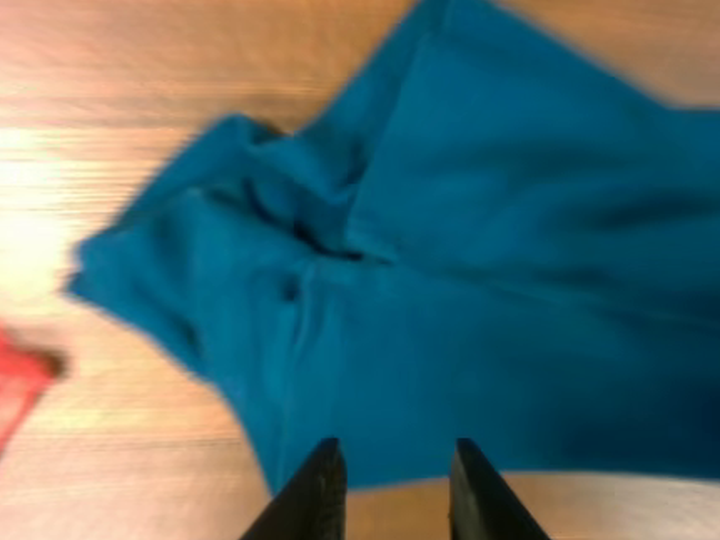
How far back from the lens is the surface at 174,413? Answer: Around 26.6 cm.
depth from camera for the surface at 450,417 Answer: About 27.0 cm from the camera.
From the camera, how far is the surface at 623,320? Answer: The camera is 27.3 cm from the surface at 623,320.
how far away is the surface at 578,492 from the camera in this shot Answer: 29.1 cm or so.
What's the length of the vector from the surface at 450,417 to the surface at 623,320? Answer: Roughly 10.4 cm in a straight line.
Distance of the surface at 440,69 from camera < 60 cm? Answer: yes
